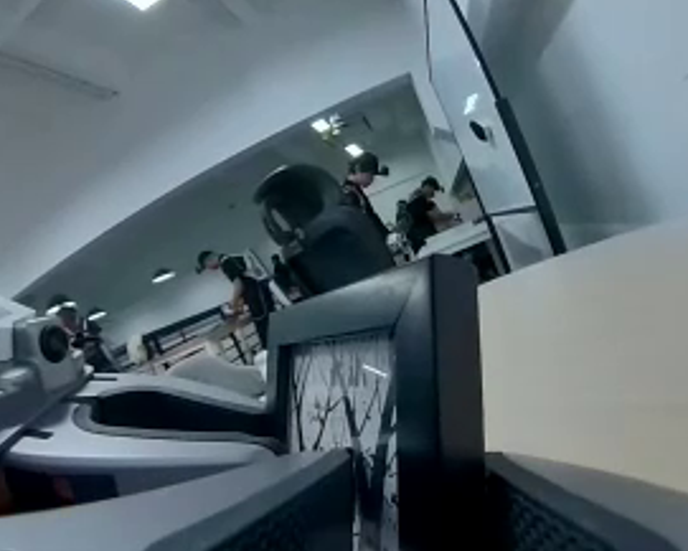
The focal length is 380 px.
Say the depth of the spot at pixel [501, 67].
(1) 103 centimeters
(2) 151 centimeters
(2) 151 centimeters
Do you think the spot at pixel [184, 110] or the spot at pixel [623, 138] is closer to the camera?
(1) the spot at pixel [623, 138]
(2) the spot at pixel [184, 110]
(1) the spot at pixel [623, 138]
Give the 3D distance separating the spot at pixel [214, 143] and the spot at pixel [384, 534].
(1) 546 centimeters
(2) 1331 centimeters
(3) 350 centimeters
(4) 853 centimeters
(3) 350 centimeters
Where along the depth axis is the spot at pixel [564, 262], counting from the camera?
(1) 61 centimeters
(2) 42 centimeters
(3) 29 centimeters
(1) 61 centimeters
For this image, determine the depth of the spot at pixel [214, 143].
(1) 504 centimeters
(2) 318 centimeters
(2) 318 centimeters
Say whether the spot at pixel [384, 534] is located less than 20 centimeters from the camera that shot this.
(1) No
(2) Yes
(2) Yes
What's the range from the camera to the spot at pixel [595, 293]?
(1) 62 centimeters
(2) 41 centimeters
(2) 41 centimeters
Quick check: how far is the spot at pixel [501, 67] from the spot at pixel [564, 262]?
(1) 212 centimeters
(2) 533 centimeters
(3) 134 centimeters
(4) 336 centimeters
(3) 134 centimeters
